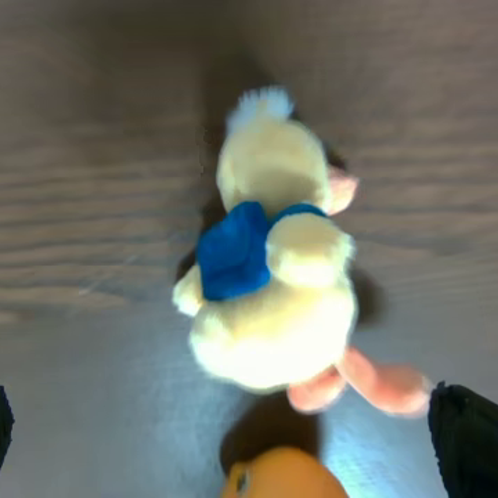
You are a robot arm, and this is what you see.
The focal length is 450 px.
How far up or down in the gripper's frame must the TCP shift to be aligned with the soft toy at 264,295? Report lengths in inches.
down: 0.9 inches
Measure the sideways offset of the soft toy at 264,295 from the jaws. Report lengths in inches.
right: 0.8 inches
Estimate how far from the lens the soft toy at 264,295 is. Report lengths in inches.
~7.0 inches
